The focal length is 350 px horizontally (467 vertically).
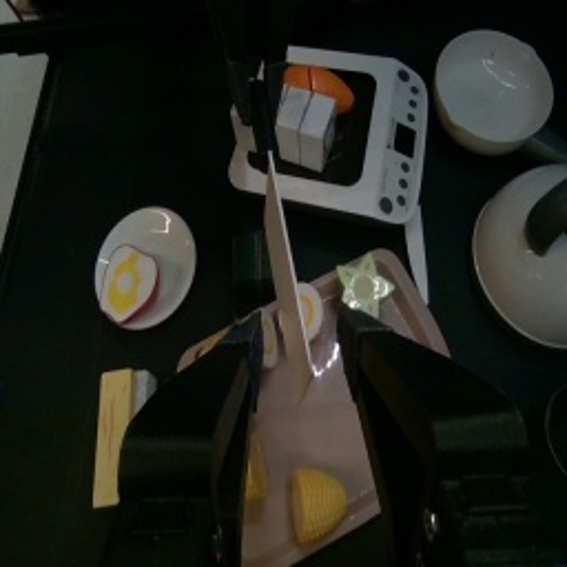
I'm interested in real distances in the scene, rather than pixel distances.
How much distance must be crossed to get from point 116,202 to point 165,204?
54 mm

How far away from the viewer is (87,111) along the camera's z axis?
0.408 metres

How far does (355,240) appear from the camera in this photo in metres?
0.329

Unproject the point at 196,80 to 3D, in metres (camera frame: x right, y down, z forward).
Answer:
(-0.104, -0.187, 0.409)

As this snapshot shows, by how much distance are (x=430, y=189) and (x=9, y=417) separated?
1.366 ft

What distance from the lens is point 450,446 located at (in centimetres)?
7.3

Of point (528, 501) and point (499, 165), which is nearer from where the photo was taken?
point (528, 501)

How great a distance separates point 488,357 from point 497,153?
0.496 ft

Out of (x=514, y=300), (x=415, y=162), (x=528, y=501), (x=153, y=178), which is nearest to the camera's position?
(x=528, y=501)

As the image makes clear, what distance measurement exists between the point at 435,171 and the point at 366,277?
131mm

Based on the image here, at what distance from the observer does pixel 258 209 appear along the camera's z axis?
34.7 cm

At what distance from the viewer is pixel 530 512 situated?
0.070 meters

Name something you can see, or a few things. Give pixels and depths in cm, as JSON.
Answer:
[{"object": "white flat kitchen scale", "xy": [410, 145], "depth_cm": 32.3}]

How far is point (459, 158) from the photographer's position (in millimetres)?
350

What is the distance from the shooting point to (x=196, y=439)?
0.072 meters

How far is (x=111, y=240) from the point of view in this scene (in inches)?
13.23

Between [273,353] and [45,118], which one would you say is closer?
[273,353]

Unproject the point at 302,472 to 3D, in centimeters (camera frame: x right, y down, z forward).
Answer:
(1.3, 9.9, 25.2)
